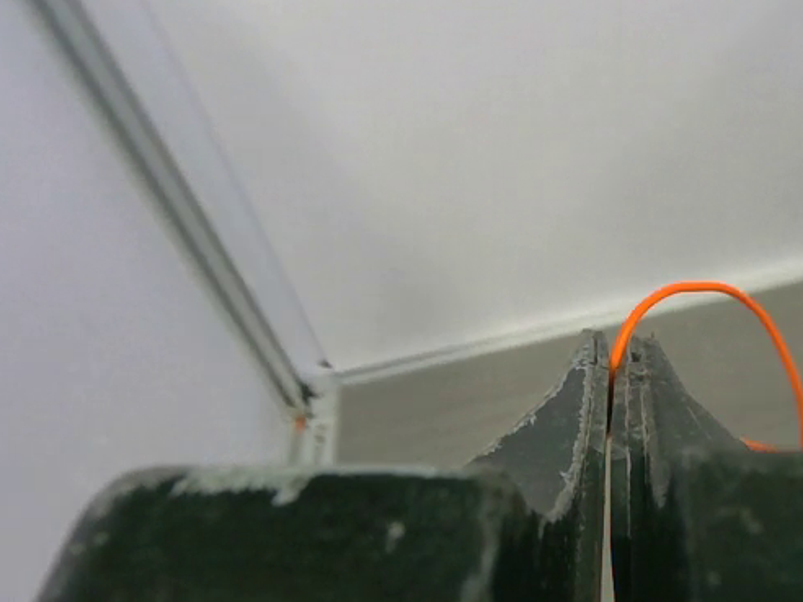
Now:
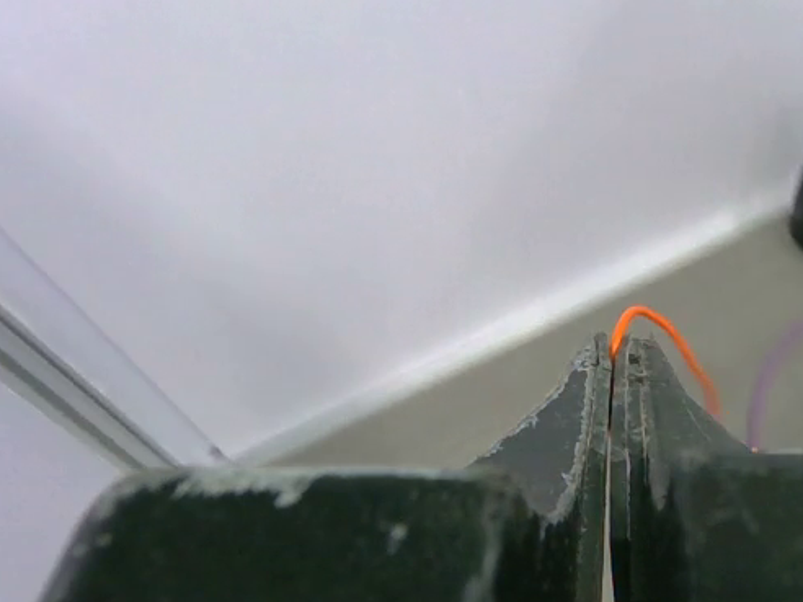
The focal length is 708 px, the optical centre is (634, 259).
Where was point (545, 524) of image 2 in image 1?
on the gripper
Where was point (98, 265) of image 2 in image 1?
[272, 177]
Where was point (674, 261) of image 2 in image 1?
[774, 284]
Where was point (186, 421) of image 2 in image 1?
[309, 332]
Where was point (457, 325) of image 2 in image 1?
[558, 300]
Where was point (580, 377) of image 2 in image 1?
on the gripper
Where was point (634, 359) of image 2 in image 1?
on the gripper
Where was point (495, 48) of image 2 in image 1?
[646, 48]
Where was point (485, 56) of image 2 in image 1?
[636, 54]
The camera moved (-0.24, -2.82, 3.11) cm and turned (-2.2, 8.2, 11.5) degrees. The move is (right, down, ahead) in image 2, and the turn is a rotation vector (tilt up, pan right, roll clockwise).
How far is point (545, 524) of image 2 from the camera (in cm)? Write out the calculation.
Match in image 1: it moves with the camera, so can't triangulate
Depth by eye ≈ 4.4 cm
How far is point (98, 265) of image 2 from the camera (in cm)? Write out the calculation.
Match in image 1: (272, 177)
Lens distortion: small
Corrected for the turn = (272, 177) rotated by (2.2, -8.2, -11.5) degrees = (119, 232)
Parallax in y = 232 − 265 = -33 px
Pixels from centre = 232 − 259 = -27 px
Depth = (focal length × move down − pixels from centre × move ahead) ÷ parallax = (708 × (-2.82) − (-27) × 3.11) ÷ (-33) = (-1996.56 − (-83.97)) ÷ (-33) = -1912.59 ÷ (-33) = 58.0 cm
